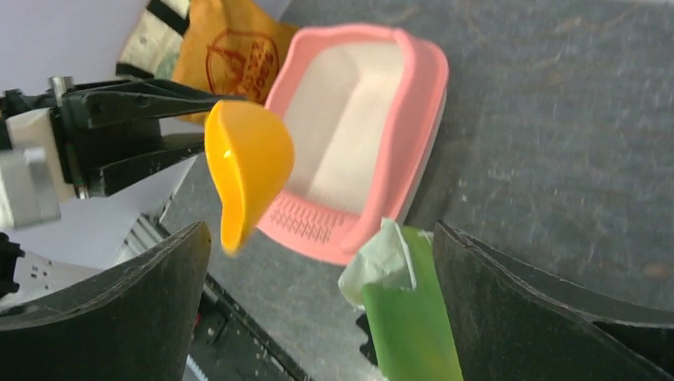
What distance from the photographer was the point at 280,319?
69.2 cm

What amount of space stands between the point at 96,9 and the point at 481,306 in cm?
87.9

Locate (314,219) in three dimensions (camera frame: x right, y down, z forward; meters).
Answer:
(-0.034, 0.043, 0.614)

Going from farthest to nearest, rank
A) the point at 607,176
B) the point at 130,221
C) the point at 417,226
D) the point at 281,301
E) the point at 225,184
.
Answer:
the point at 130,221 > the point at 281,301 > the point at 417,226 > the point at 607,176 > the point at 225,184

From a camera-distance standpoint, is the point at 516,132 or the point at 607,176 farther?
the point at 516,132

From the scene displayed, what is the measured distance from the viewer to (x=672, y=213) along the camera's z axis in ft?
1.552

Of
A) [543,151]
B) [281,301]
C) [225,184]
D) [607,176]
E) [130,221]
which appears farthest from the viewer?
[130,221]

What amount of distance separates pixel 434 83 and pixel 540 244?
25.5 cm

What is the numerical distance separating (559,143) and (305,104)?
1.338 feet

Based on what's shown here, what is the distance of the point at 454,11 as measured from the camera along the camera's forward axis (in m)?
0.711

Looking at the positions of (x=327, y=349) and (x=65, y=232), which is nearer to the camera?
(x=327, y=349)

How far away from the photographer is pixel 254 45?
2.460 ft

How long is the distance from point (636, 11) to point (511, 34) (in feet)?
0.520

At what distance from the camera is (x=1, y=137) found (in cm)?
20.3

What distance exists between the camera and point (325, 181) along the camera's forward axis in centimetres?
73.3

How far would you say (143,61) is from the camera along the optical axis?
2.686 feet

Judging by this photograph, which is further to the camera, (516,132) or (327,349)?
(327,349)

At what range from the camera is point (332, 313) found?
64.8 centimetres

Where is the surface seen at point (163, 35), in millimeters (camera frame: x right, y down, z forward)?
(-353, -316, 813)

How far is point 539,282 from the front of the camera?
0.092 metres

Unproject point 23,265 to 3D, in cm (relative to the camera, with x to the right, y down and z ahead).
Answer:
(-41.2, 9.9, 52.3)

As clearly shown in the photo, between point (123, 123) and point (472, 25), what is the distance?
1.968ft

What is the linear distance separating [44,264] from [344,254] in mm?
410
